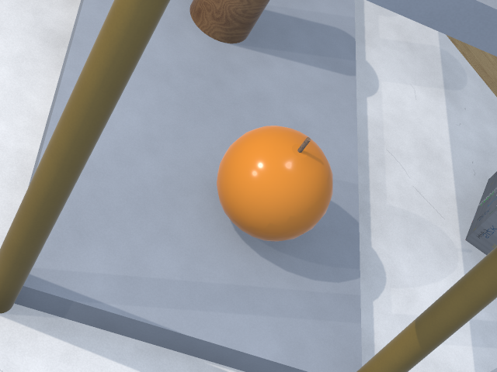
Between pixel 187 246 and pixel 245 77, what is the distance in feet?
0.486

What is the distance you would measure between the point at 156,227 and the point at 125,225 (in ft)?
0.058

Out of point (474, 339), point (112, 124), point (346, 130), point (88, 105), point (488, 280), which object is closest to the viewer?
point (88, 105)

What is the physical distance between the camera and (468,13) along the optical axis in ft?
1.059

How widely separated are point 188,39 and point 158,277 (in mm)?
186

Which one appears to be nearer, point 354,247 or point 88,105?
point 88,105

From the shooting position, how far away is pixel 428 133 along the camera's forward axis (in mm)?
695

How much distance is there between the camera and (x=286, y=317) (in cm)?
51.5

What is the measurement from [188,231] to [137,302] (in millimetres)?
58

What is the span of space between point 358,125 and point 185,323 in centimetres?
23.8

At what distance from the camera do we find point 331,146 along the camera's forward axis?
2.014 ft

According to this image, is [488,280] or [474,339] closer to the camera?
[488,280]

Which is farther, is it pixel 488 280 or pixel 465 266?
pixel 465 266

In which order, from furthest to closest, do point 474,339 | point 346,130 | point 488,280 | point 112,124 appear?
point 346,130
point 474,339
point 112,124
point 488,280

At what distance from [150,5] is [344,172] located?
30.5 centimetres

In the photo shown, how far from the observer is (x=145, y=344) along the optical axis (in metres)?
0.487

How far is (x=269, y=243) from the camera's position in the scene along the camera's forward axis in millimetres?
541

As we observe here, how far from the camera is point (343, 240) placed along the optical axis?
568 millimetres

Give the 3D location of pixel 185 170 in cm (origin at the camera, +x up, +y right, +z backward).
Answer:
(0.9, -3.5, -54.7)

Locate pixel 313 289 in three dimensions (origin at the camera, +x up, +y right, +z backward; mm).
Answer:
(-57, 36, -535)

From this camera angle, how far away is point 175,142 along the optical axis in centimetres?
55.7

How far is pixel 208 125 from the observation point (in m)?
0.577

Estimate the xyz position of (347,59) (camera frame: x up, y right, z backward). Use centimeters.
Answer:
(8.9, 6.9, -67.7)
